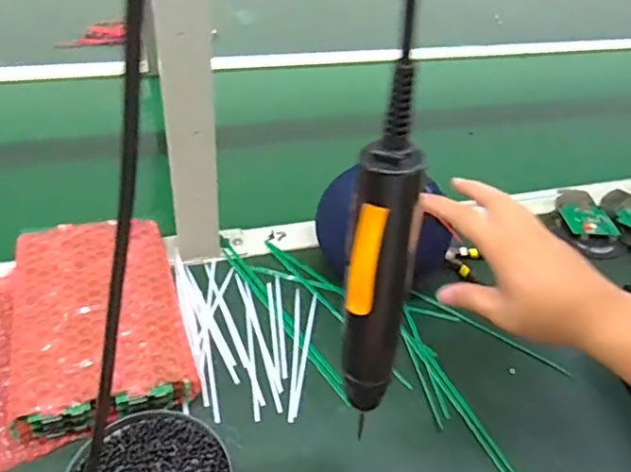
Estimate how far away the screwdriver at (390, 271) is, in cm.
28.0
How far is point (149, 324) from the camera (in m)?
0.459
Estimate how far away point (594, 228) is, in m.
0.659
